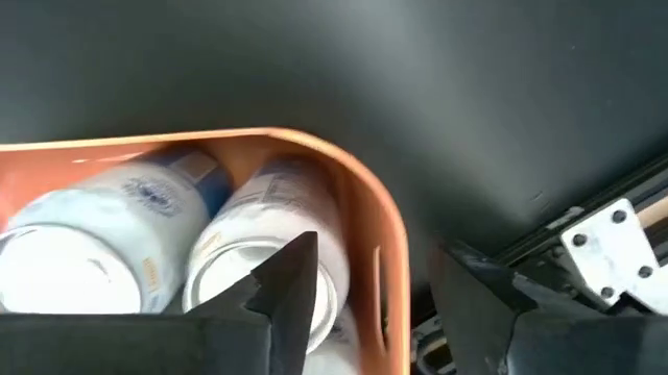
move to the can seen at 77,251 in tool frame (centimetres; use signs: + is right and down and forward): [-10.2, 0.6, 0.7]
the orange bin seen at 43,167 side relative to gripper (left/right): left
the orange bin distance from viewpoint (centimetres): 23.1
